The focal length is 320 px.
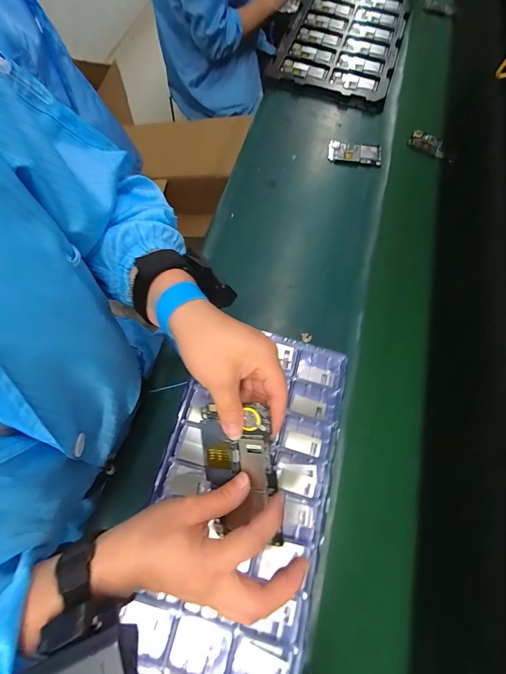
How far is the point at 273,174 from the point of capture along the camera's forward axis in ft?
2.439

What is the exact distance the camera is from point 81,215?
0.765ft

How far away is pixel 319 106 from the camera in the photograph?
820mm

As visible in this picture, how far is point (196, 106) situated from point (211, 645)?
136.8 centimetres

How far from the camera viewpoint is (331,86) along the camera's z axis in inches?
32.64

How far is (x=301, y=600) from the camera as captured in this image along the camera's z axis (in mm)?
347

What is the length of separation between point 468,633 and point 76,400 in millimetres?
765

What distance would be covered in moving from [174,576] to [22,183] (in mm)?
271

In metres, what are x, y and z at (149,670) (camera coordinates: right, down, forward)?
(-0.104, 0.333, 0.317)

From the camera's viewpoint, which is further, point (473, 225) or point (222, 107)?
point (222, 107)

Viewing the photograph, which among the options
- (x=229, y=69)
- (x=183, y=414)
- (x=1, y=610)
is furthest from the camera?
(x=229, y=69)

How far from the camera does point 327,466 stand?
39.8cm

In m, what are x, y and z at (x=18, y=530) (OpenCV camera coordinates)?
(-0.157, 0.130, 0.213)

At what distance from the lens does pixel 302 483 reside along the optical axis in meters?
0.391

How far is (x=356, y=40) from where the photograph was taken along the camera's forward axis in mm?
902

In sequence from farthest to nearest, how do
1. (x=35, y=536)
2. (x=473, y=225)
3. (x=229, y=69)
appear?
(x=229, y=69) → (x=473, y=225) → (x=35, y=536)

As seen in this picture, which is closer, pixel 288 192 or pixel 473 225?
pixel 288 192

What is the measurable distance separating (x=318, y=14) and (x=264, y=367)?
46.76 inches

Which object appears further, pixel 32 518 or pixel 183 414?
pixel 183 414

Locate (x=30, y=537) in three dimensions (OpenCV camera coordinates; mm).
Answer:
(-161, 144, 229)

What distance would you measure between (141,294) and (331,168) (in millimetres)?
673

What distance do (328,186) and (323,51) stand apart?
448 mm

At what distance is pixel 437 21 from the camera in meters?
1.051
